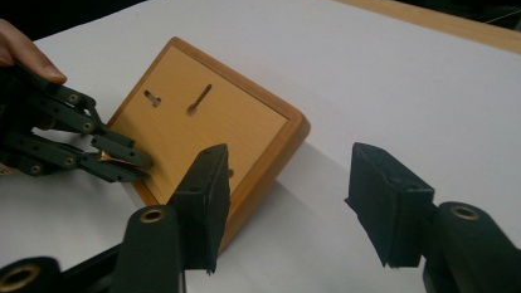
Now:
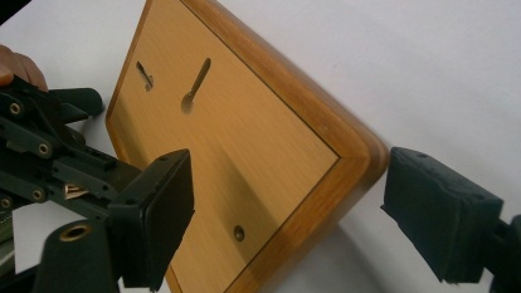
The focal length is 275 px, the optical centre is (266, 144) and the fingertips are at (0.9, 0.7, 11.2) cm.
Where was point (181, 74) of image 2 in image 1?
[187, 94]
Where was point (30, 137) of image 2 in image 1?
[79, 118]
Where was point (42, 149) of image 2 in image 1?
[86, 126]
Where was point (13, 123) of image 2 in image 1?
[67, 108]
